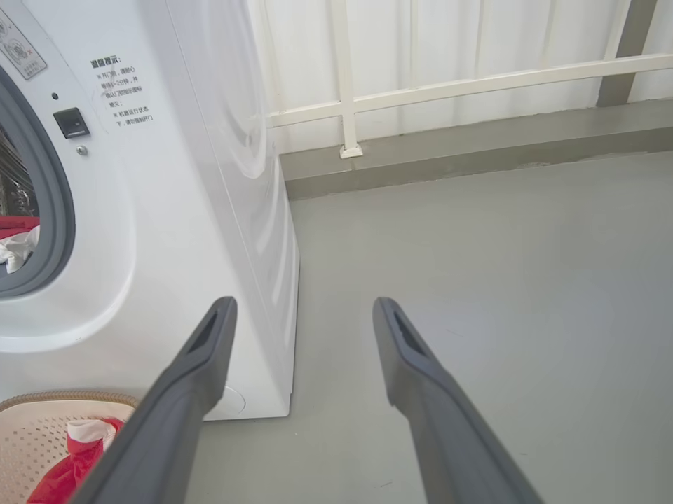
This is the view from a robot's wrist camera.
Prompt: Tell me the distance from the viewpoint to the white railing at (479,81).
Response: 94.8 cm

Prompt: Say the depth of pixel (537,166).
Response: 100.0 cm

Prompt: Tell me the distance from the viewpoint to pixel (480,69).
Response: 96.0 cm

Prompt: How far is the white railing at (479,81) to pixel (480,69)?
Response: 4.1 cm

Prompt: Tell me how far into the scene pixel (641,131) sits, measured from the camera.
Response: 93.6 cm

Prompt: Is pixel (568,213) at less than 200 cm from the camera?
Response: yes

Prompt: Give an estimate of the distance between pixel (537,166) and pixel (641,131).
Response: 24.7 cm

